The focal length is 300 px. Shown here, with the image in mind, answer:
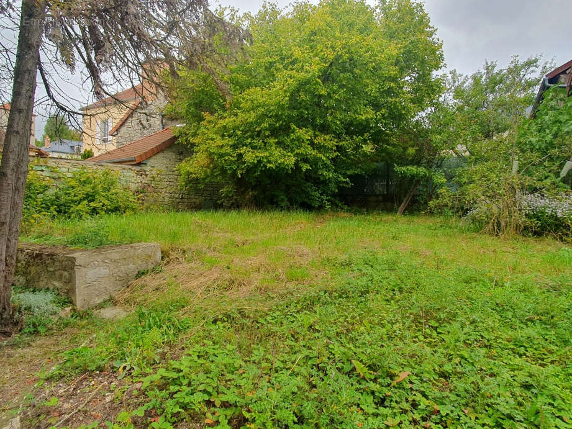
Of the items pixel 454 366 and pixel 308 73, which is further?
pixel 308 73

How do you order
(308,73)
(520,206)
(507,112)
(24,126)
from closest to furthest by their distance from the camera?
(24,126)
(520,206)
(308,73)
(507,112)

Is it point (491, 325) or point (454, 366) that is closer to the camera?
point (454, 366)

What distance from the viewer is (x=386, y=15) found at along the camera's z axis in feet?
37.3

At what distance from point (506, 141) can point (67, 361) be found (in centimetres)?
891

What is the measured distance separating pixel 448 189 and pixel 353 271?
16.7 feet

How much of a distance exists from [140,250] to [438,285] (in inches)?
141

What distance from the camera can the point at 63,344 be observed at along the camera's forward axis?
8.05ft

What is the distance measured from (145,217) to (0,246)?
14.1 ft

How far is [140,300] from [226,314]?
1103 millimetres

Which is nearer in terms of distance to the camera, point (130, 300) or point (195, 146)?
point (130, 300)

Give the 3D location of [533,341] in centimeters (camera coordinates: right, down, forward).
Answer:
(183, 94, 220)

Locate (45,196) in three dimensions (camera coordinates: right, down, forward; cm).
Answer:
(-557, -42, 688)

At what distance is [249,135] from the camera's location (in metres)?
8.84

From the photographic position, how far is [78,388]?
6.25 feet

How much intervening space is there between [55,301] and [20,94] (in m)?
2.05

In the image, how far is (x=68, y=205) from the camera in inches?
284

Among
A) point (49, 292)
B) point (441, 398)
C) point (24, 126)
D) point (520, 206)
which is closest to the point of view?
point (441, 398)

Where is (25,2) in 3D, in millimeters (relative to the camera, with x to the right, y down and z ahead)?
(-2229, -1819, 2543)

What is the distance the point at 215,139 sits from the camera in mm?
8898

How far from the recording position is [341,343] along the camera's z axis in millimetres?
2205

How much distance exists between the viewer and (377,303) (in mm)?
2814

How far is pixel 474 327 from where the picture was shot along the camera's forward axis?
238 centimetres
